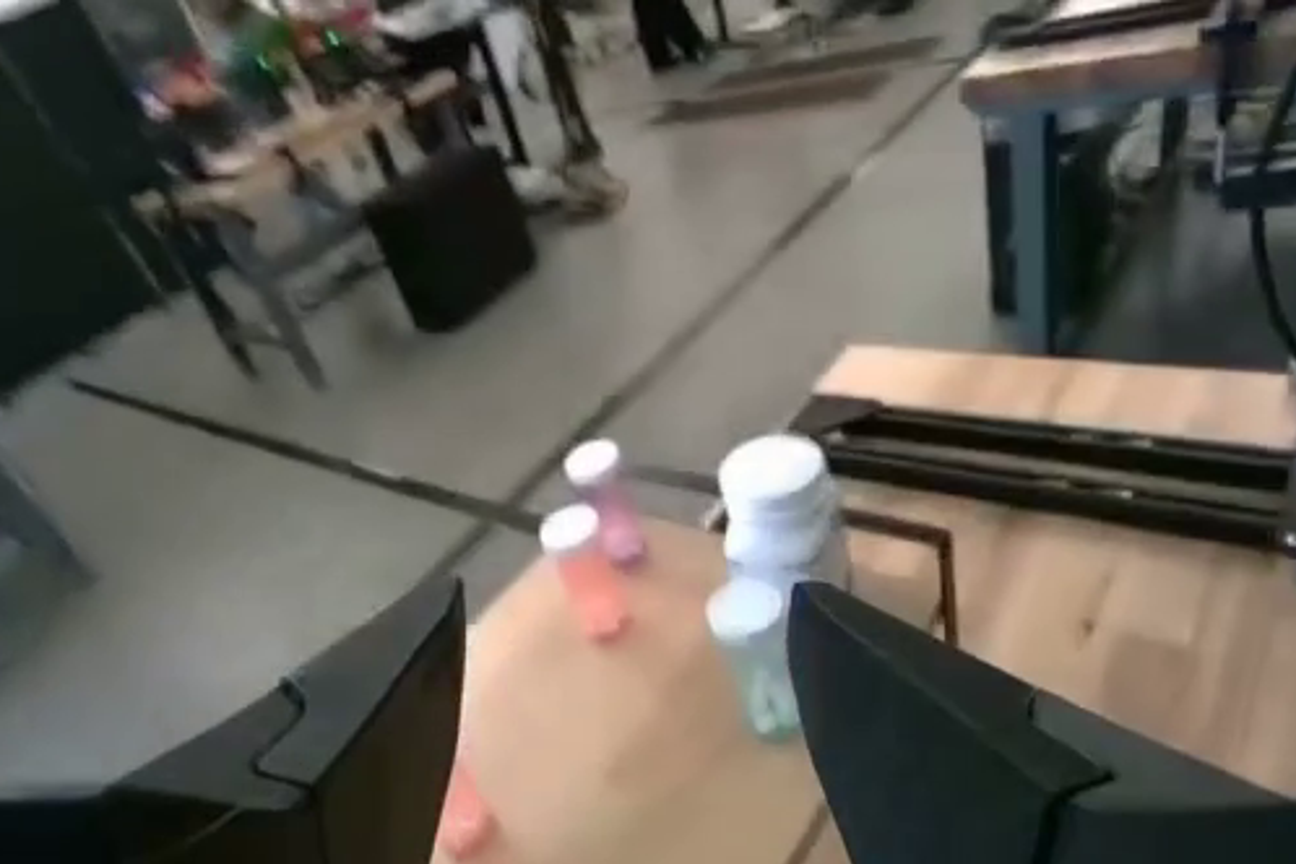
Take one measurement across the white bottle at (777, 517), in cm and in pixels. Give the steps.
Actual span ≈ 3.9 cm
Endpoints: (731, 524), (836, 509)
Span in pixels = √((836 - 731)² + (524 - 509)²) = 106 px
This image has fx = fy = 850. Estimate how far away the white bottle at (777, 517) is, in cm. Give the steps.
Depth = focal length · actual span / span in pixels = 850 · 3.9 / 106 = 31.3 cm
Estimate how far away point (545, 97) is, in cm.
434.2
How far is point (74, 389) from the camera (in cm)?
426.2
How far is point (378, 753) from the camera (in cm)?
7.0
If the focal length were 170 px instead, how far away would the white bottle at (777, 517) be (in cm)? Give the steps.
Depth = focal length · actual span / span in pixels = 170 · 3.9 / 106 = 6.3 cm
